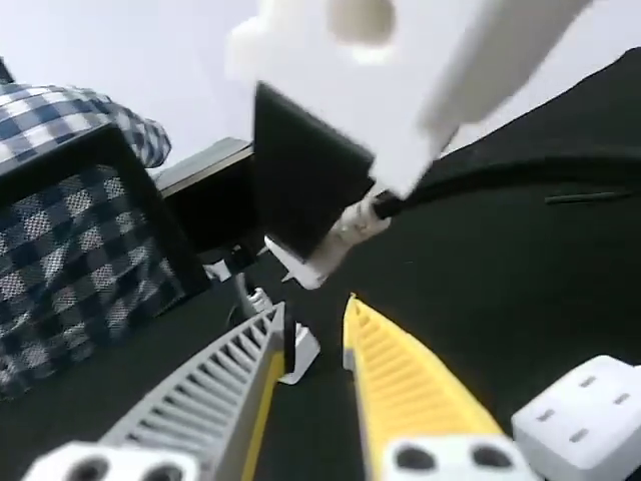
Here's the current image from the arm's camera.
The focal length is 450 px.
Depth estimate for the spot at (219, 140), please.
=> 1588 millimeters.
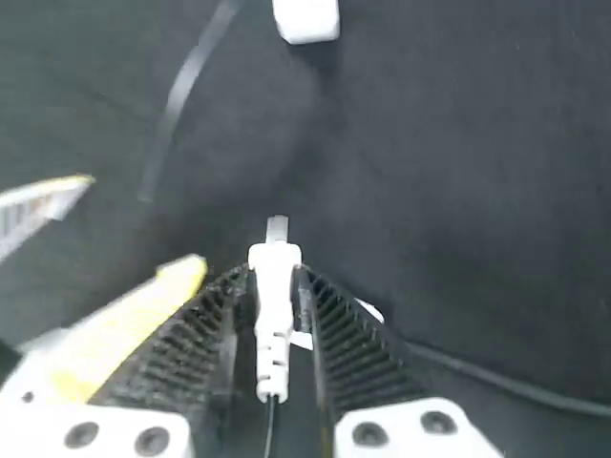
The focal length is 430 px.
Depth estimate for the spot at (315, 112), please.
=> 228 millimeters.
